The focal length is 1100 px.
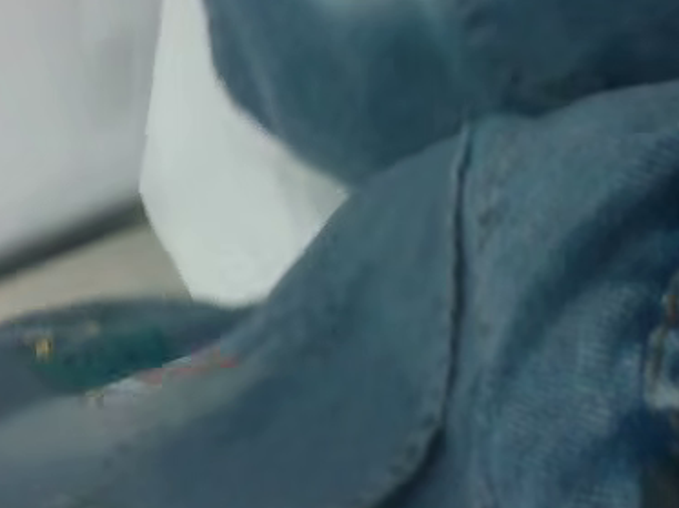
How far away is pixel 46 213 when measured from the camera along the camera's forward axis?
3.047ft

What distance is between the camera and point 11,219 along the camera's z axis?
903mm

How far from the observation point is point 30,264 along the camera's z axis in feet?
3.283

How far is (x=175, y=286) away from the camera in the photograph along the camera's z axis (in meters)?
1.027

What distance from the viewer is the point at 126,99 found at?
82.8 centimetres

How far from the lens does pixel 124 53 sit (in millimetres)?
770

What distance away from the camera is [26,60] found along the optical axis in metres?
0.706

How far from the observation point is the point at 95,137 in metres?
0.859
